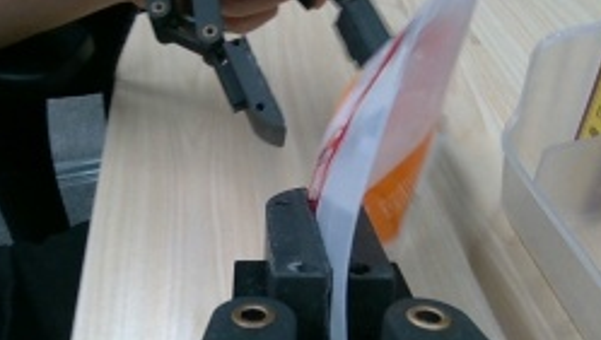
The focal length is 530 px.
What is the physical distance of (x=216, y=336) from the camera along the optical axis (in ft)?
0.216

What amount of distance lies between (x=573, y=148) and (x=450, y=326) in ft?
0.655

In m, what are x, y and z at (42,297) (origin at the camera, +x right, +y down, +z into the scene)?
(-0.189, 0.094, 0.366)

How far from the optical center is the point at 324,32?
0.454 m

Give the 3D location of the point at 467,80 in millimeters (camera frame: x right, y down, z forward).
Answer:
(116, -63, 383)

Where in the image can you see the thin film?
(404,83)

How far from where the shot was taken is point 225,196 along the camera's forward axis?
32.9 cm

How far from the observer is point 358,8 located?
0.209 meters

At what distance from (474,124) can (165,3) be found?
0.223 meters

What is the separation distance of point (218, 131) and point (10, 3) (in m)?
0.166

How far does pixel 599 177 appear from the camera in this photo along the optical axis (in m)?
0.259

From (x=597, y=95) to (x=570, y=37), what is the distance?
0.029m

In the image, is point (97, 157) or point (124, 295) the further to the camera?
point (97, 157)

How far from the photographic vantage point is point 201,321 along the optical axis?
26.6 centimetres

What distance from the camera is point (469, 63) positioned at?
398 mm

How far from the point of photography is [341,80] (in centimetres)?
40.1

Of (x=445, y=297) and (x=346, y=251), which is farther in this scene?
(x=445, y=297)
